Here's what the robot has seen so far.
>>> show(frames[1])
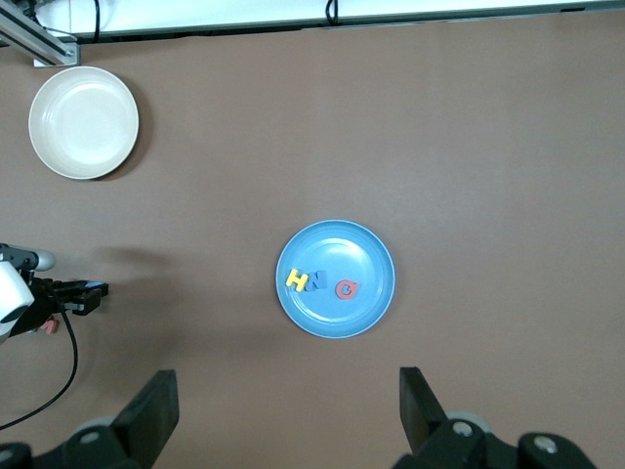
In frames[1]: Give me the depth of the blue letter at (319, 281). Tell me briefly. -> 64.8 centimeters or so.
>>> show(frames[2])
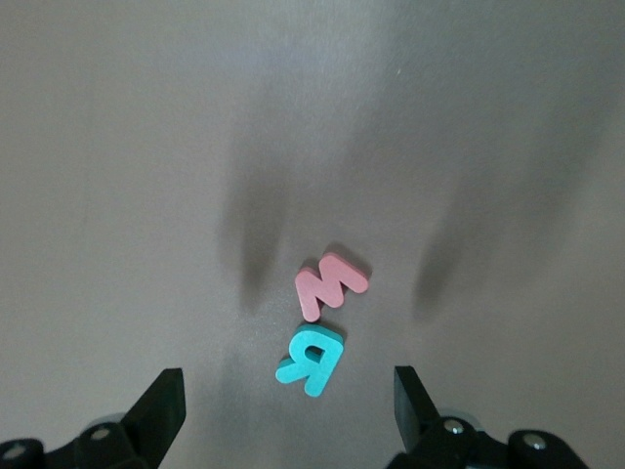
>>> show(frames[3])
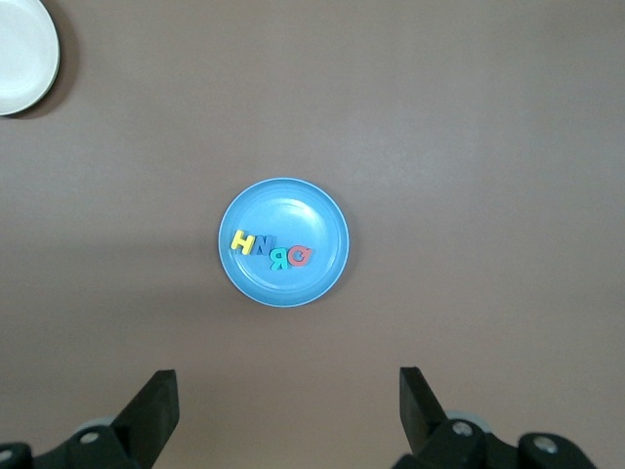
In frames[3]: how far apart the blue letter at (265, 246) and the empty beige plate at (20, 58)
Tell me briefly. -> It's about 46.6 centimeters.
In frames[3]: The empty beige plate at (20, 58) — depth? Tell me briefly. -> The empty beige plate at (20, 58) sits about 56.7 centimeters away.
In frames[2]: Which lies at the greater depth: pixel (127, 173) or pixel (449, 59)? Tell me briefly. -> I'd go with pixel (127, 173).
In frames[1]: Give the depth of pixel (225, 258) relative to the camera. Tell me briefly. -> Its depth is about 66.5 centimeters.
